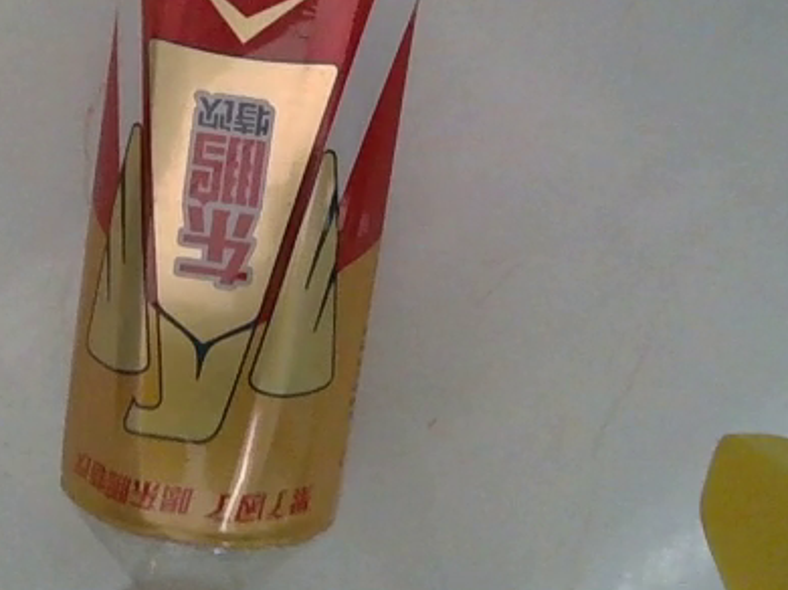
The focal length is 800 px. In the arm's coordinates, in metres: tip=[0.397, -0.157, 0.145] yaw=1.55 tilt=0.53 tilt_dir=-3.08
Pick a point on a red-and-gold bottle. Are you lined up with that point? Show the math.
Red-and-gold bottle: pixel (245, 245)
Spot straight below the gripper: (325, 381)
Gap right in the image ≈ -0.015 m
Gap up in the image ≈ 0.028 m
Image right, in the arm's axes = (cos(yaw), sin(yaw)) = (cos(1.55), sin(1.55)) = (0.021, 1.000)
Image up, in the arm's axes = (-sin(yaw), cos(yaw)) = (-1.000, 0.021)
Move = gap right × image right + gap up × image up = -0.015 × (0.021, 1.000) + 0.028 × (-1.000, 0.021) = (-0.028, -0.014) m
Goal = tip + move = (0.397, -0.157) + (-0.028, -0.014) = (0.369, -0.171) m
Length of the move = √((-0.028)² + (-0.014)²) = 0.031 m
Lined up (within 0.02 m)? 0.031 ≥ 0.02, so no
